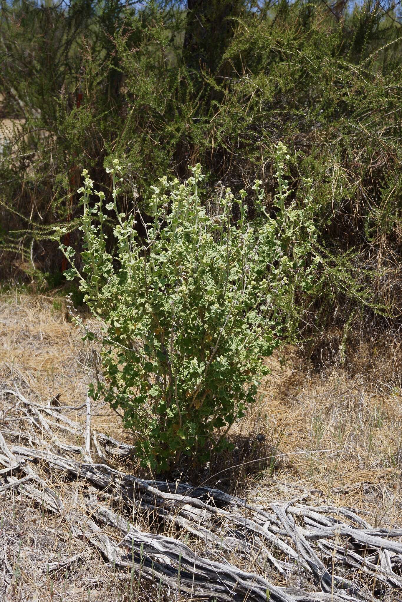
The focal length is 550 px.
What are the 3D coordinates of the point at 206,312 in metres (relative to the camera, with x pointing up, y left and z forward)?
(-0.04, -0.02, 2.16)

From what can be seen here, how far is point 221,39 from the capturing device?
427cm

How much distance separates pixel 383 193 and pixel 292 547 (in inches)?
92.5

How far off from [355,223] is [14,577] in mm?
2889

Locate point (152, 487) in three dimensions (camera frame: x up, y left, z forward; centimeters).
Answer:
(-75, 20, 220)

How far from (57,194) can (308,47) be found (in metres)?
2.16

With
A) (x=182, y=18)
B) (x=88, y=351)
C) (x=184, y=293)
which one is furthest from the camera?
(x=182, y=18)

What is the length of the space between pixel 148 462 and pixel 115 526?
275mm

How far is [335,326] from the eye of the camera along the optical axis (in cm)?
370

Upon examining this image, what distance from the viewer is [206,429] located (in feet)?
7.90

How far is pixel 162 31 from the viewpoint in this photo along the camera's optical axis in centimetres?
391

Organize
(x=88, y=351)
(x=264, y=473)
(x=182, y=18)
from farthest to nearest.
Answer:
(x=182, y=18)
(x=88, y=351)
(x=264, y=473)

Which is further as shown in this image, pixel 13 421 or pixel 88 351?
pixel 88 351

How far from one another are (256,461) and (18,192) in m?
3.17

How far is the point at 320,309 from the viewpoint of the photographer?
11.8ft

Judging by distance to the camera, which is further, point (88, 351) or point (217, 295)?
point (88, 351)

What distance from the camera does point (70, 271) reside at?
218 centimetres

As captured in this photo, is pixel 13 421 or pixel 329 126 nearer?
pixel 13 421

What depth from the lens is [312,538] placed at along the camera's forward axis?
6.75 ft

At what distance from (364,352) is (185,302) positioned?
6.01ft

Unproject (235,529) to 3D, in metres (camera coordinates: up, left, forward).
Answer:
(-0.88, -0.13, 2.11)

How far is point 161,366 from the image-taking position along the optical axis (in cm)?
225

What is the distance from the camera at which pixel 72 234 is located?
4641mm
